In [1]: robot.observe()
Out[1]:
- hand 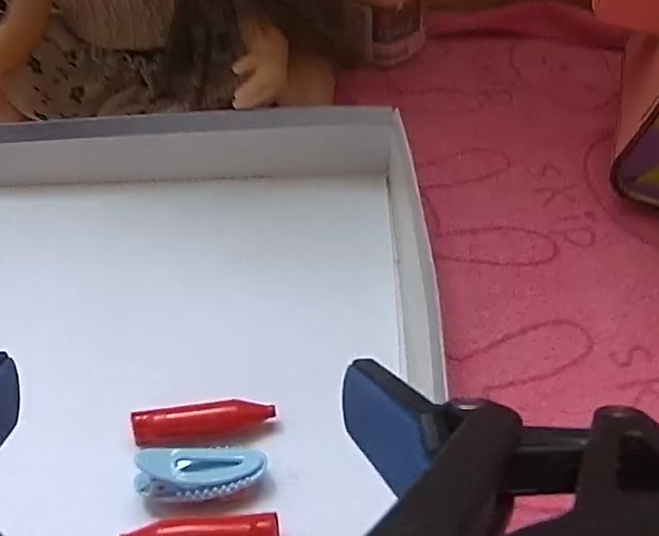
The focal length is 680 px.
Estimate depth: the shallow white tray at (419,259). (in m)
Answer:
I'd estimate 0.227 metres.
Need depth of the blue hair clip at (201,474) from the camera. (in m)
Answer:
It's 0.197 metres away.
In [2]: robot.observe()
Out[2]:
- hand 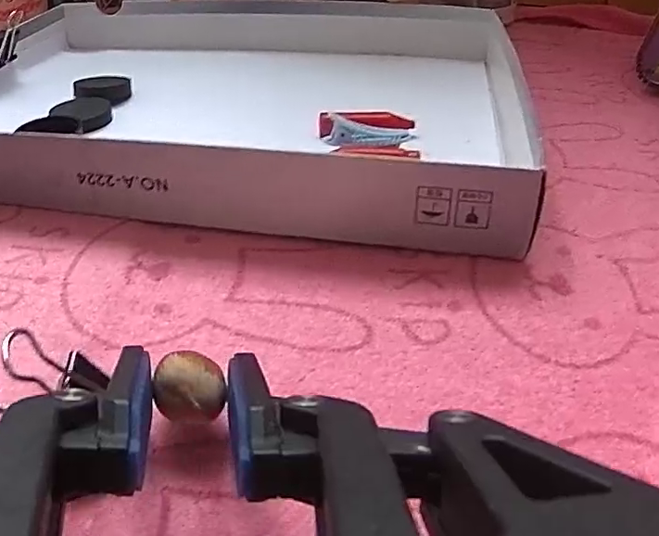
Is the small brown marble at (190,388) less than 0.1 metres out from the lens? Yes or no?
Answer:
no
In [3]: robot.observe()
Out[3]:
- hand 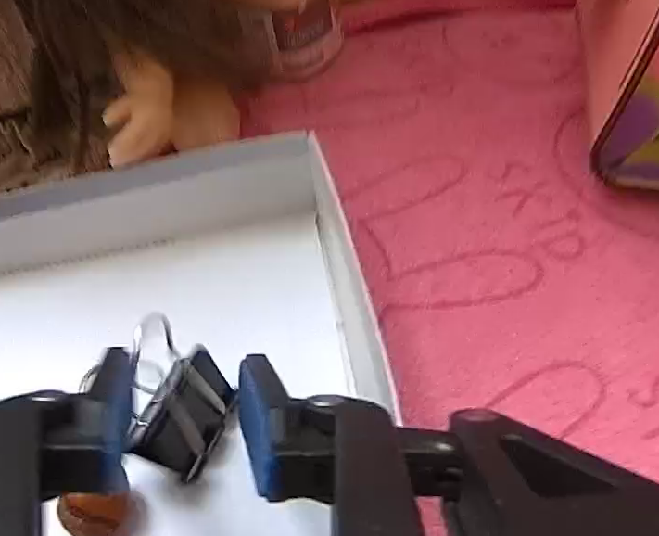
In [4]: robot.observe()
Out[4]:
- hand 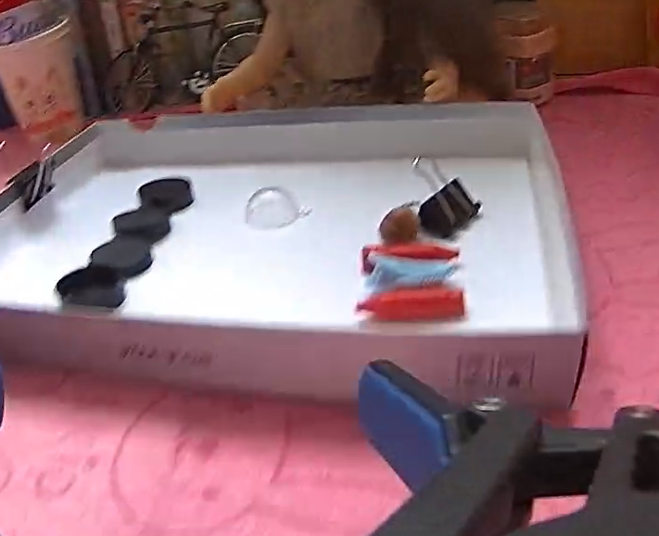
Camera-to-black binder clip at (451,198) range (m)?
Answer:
Estimated at 0.357 metres.
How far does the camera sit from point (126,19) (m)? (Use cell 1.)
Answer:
Roughly 0.315 metres.
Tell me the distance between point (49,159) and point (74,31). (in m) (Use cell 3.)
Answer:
Looks like 0.064 metres.
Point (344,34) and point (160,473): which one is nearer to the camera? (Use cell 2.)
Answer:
It's point (160,473).
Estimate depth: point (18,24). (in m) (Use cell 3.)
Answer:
Approximately 0.241 metres.
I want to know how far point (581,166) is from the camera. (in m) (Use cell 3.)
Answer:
The camera is 0.249 metres from point (581,166).
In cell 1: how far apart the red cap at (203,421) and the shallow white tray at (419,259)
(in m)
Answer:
About 0.086 metres, straight-line.
